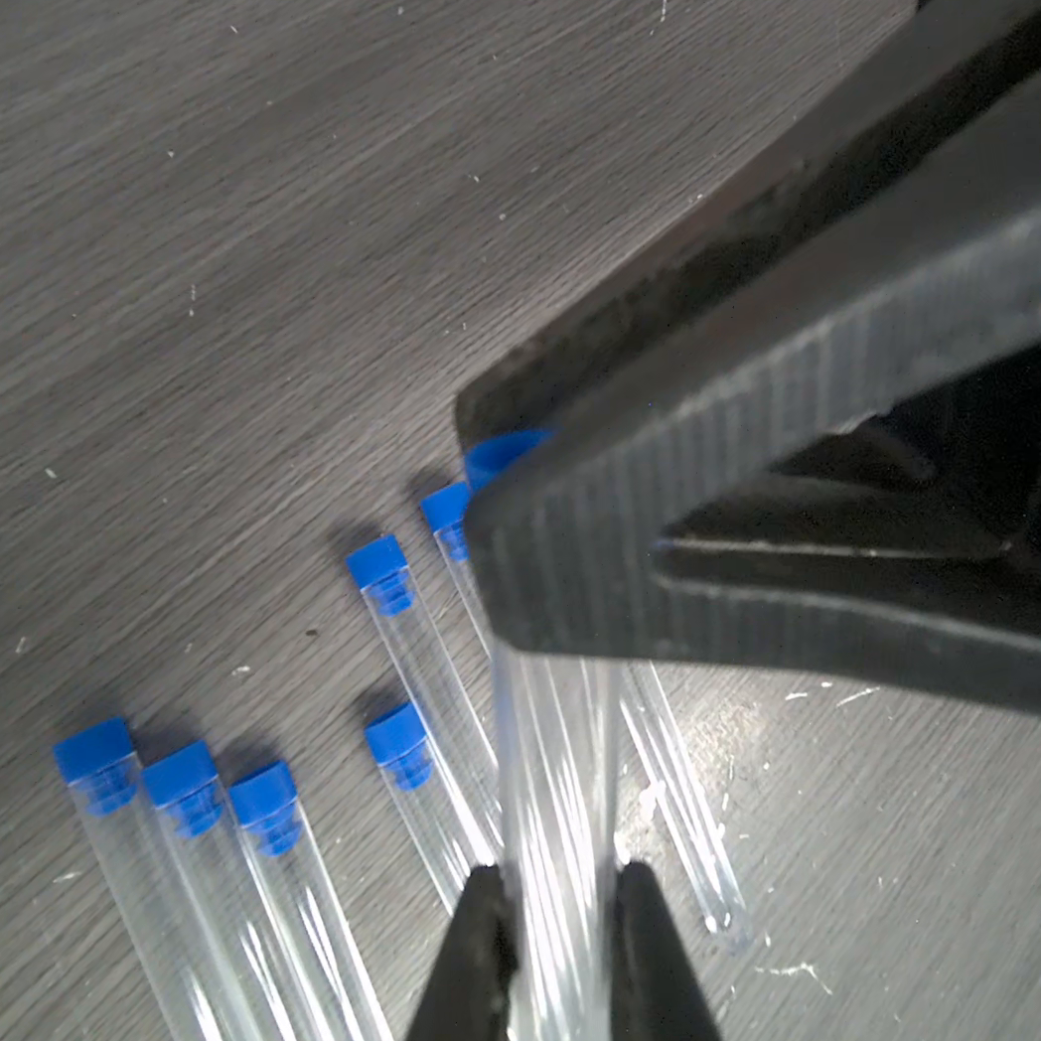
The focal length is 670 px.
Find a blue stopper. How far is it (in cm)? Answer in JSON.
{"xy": [262, 795], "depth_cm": 17.7}
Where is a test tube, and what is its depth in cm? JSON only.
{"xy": [447, 836], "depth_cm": 19.8}
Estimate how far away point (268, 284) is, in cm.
20.2
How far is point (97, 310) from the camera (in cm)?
18.7
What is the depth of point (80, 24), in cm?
19.5
